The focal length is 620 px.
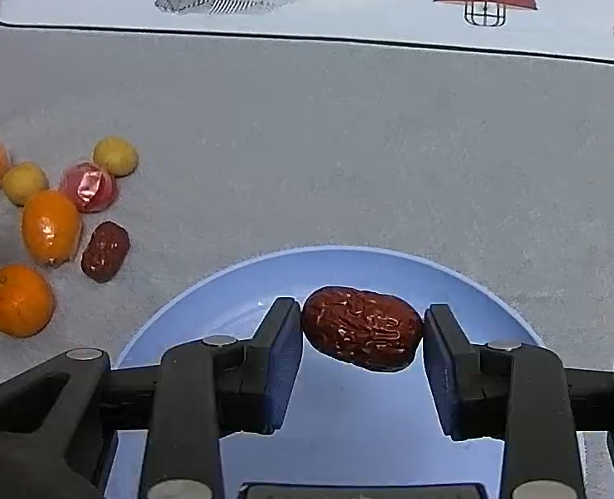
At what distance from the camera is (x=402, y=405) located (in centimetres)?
26.4

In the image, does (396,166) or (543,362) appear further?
(396,166)

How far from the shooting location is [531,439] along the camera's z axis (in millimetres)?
70

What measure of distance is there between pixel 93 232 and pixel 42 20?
11.03 inches

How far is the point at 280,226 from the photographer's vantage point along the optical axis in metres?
0.339

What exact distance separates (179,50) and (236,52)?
4.7cm

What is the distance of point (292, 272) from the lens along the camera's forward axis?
29.2cm

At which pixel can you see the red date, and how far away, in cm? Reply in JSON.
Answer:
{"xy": [363, 329], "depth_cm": 13.9}

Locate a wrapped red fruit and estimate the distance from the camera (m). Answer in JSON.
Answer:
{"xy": [88, 186], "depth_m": 0.344}

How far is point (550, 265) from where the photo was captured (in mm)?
301

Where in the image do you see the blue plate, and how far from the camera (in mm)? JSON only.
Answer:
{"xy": [237, 288], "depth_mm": 288}

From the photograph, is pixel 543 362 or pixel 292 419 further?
pixel 292 419

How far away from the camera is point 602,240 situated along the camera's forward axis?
30.5 cm

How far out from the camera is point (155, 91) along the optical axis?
0.423 m

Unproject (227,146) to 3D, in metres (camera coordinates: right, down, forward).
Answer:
(-0.050, -0.064, 0.382)

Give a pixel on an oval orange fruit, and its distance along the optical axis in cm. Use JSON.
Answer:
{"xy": [49, 227], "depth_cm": 32.2}

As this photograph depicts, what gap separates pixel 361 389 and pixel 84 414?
20.3 cm

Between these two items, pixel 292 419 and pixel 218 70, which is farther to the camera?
pixel 218 70

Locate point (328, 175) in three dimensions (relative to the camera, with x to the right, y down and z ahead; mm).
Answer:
(13, -43, 358)

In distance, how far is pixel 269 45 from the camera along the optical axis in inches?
17.51

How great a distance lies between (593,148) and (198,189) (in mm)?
242
